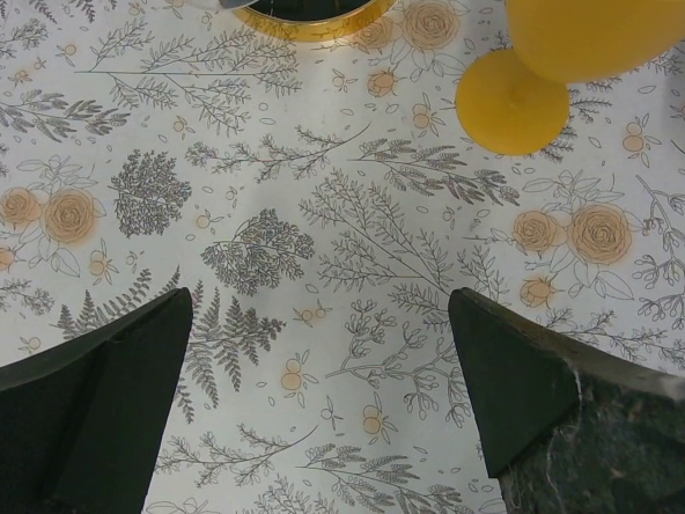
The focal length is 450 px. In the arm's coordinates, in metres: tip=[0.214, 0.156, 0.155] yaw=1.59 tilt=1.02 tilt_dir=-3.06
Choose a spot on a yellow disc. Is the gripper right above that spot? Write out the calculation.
Yellow disc: pixel (513, 111)
Where the gripper would land: (345, 303)
Error right in the picture ≈ 0.113 m
Error up in the picture ≈ 0.127 m
Picture right, in the arm's axes = (cos(yaw), sin(yaw)) = (cos(1.59), sin(1.59)) = (-0.019, 1.000)
Picture up, in the arm's axes = (-sin(yaw), cos(yaw)) = (-1.000, -0.019)
Move = error right * picture right + error up * picture up = 0.113 * (-0.019, 1.000) + 0.127 * (-1.000, -0.019) = (-0.129, 0.111) m
Target = tip + move = (0.214, 0.156) + (-0.129, 0.111) = (0.085, 0.267) m
Distance to move = sqrt((-0.129)^2 + 0.111^2) = 0.170 m
Lined up (within 0.02 m)? 0.170 >= 0.02, so no
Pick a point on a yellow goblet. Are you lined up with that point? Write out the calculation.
Yellow goblet: pixel (590, 19)
Where the gripper would land: (345, 303)
Error right in the picture ≈ 0.095 m
Error up in the picture ≈ 0.097 m
Picture right, in the arm's axes = (cos(yaw), sin(yaw)) = (cos(1.59), sin(1.59)) = (-0.019, 1.000)
Picture up, in the arm's axes = (-sin(yaw), cos(yaw)) = (-1.000, -0.019)
Move = error right * picture right + error up * picture up = 0.095 * (-0.019, 1.000) + 0.097 * (-1.000, -0.019) = (-0.099, 0.093) m
Target = tip + move = (0.214, 0.156) + (-0.099, 0.093) = (0.115, 0.249) m
Distance to move = sqrt((-0.099)^2 + 0.093^2) = 0.136 m
Lined up (within 0.02 m)? 0.136 >= 0.02, so no
